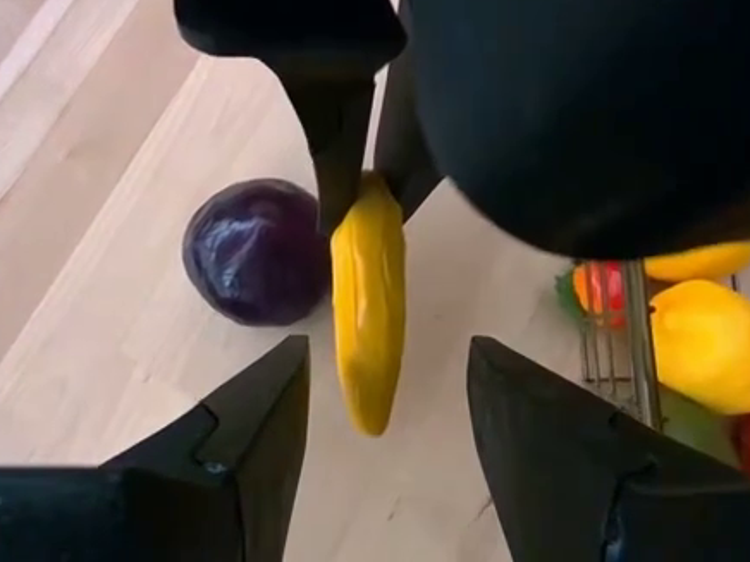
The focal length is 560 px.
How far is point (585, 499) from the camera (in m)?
0.063
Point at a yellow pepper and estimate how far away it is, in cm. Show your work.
Pixel: (719, 337)
Opposite edges: (691, 397), (744, 298)
Apparent span = √((744 − 691)² + (397 − 298)²) = 112 px
Actual span ≈ 4.3 cm
Depth = focal length × actual span ÷ apparent span = 560 × 4.3 ÷ 112 = 21.5 cm
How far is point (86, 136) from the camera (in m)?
0.285
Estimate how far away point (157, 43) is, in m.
0.289
